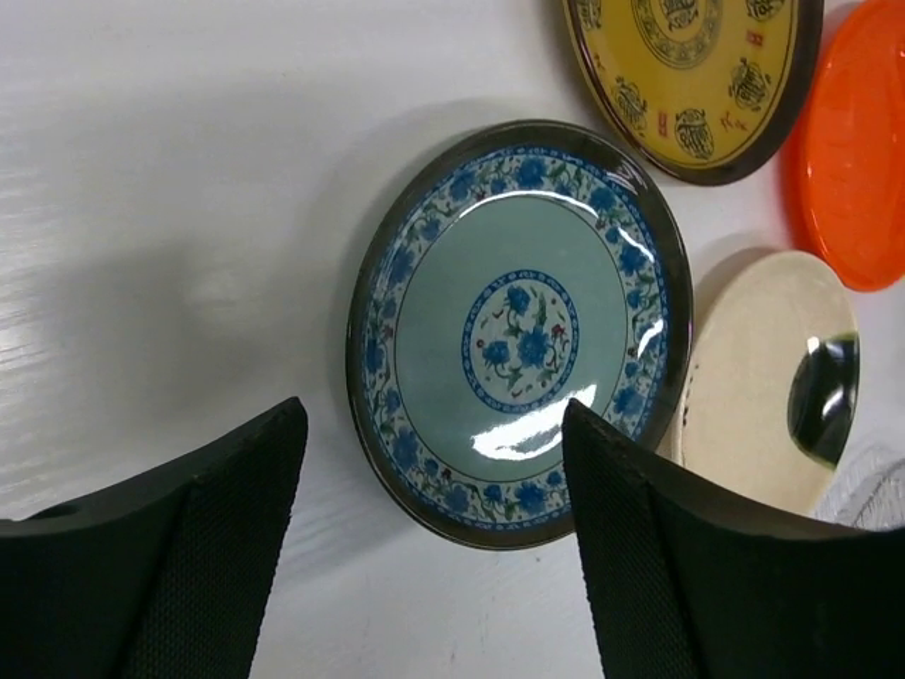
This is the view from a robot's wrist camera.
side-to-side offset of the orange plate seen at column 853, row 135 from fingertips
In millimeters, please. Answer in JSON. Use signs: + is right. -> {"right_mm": 218}
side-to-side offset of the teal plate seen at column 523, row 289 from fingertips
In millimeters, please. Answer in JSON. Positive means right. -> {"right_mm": 32}
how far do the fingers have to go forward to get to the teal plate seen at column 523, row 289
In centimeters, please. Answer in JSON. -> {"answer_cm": 6.4}
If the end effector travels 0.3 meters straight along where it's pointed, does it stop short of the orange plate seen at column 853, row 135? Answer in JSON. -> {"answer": false}
